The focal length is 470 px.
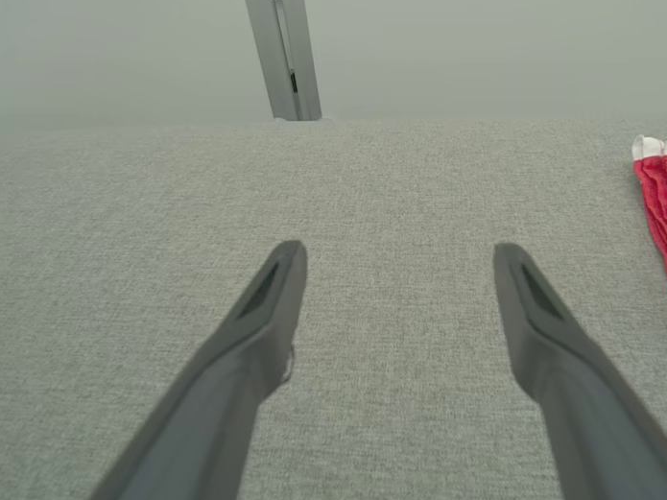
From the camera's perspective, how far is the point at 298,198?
308 millimetres

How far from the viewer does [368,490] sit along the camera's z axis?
171mm

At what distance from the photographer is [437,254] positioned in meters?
0.25

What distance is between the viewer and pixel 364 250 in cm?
26.0

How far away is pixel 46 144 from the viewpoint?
0.45 m

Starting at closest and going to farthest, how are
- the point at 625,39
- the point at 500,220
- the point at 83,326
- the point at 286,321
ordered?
the point at 286,321 → the point at 83,326 → the point at 500,220 → the point at 625,39

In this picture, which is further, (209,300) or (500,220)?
(500,220)

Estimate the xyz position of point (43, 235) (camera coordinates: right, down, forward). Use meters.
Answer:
(-0.178, -0.009, 0.310)

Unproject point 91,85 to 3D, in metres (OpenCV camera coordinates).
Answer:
(-0.373, -0.255, 0.752)

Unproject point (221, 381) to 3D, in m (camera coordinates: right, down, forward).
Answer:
(-0.017, 0.020, 0.077)

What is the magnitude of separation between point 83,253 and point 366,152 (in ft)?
0.64

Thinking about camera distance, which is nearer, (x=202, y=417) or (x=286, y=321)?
(x=202, y=417)

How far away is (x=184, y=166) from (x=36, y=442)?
214mm

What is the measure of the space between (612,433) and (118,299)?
0.24 metres

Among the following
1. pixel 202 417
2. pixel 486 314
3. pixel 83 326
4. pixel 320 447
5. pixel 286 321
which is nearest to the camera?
pixel 202 417

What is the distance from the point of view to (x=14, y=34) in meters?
0.72

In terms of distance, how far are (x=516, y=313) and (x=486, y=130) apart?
0.31 metres

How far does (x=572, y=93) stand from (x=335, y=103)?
350 mm

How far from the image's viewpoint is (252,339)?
84 millimetres

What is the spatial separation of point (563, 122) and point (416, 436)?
30.0 centimetres

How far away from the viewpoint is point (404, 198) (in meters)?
0.29

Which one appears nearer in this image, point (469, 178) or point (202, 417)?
point (202, 417)

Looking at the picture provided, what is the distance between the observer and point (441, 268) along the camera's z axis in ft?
0.79
